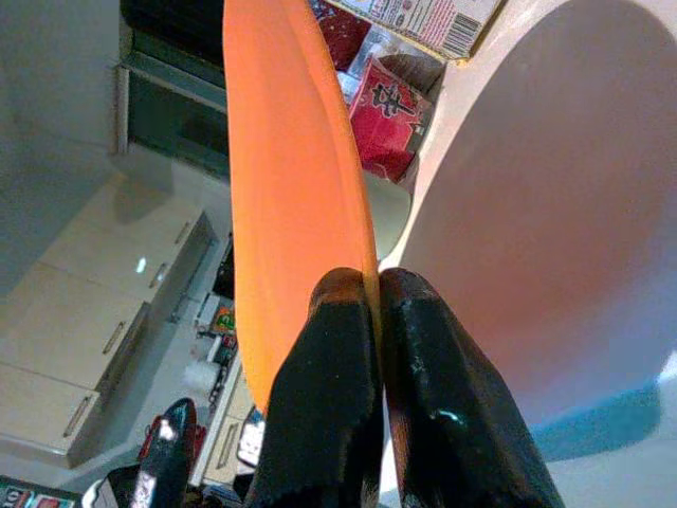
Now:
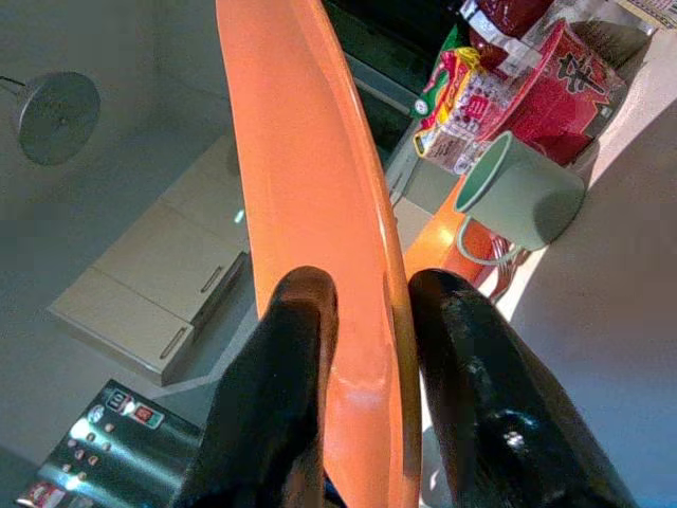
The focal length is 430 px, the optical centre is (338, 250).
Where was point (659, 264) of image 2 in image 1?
[446, 260]
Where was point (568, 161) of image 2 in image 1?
[400, 176]
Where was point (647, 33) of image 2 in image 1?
[442, 62]
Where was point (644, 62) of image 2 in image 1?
[443, 87]
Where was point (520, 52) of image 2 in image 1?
[349, 83]
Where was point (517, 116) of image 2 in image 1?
hidden
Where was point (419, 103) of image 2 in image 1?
hidden
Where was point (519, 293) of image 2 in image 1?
hidden
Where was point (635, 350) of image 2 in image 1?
hidden
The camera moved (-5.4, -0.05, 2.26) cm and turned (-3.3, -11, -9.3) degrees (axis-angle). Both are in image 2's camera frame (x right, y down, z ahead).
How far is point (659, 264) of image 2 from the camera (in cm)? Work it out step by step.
Match in image 1: (446, 260)
Lens distortion: small
Corrected for the turn = (446, 260) rotated by (3.3, 11, 9.3) degrees = (538, 261)
Parallax in x = 538 - 659 = -121 px
Pixels from centre = 538 - 338 = 200 px
Depth = (focal length * move right - pixels from centre * move ahead) / parallax = (430 * (-5.4) - 200 * 2.26) / (-121) = (-2322 - 452) / (-121) = -2774 / (-121) = 22.9 cm
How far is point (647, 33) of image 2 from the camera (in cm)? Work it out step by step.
Match in image 1: (442, 62)
Lens distortion: small
Corrected for the turn = (442, 62) rotated by (3.3, 11, 9.3) degrees = (574, 44)
Parallax in x = 574 - 647 = -73 px
Pixels from centre = 574 - 338 = 236 px
Depth = (focal length * move right - pixels from centre * move ahead) / parallax = (430 * (-5.4) - 236 * 2.26) / (-73) = (-2322 - 533.36) / (-73) = -2855.36 / (-73) = 39.1 cm
